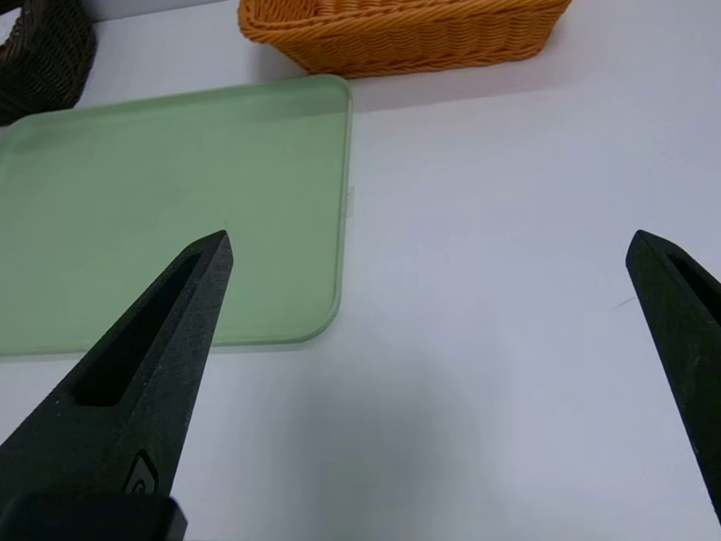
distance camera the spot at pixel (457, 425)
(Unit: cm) around 32.9 centimetres
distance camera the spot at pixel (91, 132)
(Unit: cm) around 54.3 centimetres
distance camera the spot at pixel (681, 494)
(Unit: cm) around 28.3 centimetres
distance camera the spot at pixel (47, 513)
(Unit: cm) around 5.7 centimetres
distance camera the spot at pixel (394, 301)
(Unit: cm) around 38.0 centimetres
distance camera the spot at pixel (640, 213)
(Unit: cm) around 36.9 centimetres
